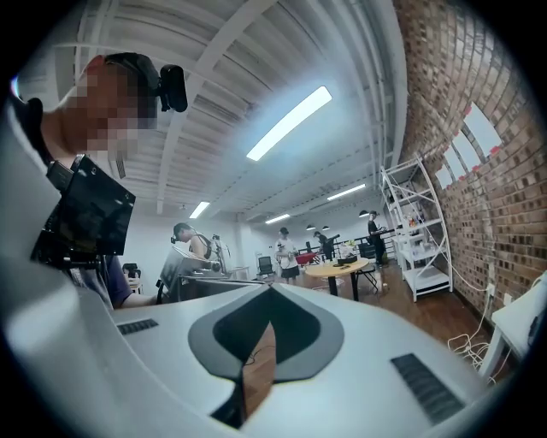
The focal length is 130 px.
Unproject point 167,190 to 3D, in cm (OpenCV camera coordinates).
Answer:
(-267.6, -66.9, 274.3)

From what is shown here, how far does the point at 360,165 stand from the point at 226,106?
3027mm

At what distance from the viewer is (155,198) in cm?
298.1

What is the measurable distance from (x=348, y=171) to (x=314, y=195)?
1.643 m

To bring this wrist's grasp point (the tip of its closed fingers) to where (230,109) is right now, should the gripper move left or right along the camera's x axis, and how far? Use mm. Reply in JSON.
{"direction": "left", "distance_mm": 564}

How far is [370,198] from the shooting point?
423.3 cm

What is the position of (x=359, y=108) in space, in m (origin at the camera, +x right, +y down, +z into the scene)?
(1.421, -1.767, 1.488)

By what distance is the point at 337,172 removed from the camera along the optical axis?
2.998m

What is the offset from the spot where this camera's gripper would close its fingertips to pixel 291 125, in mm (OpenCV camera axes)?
(216, -1027, 1096)

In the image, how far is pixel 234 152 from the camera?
7.295 ft

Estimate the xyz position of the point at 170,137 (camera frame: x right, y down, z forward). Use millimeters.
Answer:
(-1439, -1119, 1367)

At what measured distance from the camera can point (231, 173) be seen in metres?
2.773

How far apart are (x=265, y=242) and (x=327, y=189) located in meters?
3.010

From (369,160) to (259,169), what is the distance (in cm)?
265.1

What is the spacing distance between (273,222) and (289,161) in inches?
111.17

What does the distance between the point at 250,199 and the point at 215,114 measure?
9.690 feet

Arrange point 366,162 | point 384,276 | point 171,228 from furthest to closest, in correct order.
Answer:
point 171,228
point 366,162
point 384,276

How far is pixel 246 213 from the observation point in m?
4.941

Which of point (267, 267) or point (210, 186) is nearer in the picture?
point (210, 186)

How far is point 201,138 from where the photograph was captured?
5.716 feet

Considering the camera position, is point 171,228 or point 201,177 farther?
point 171,228

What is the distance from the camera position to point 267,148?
148.3cm

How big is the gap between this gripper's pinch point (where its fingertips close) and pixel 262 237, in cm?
497.0

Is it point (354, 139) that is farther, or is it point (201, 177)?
point (201, 177)

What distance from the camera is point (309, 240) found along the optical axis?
15.275 feet

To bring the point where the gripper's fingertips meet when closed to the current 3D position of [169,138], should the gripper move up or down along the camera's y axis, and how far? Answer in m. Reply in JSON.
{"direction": "up", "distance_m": 1.167}

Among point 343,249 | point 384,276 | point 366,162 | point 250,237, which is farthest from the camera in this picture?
point 250,237
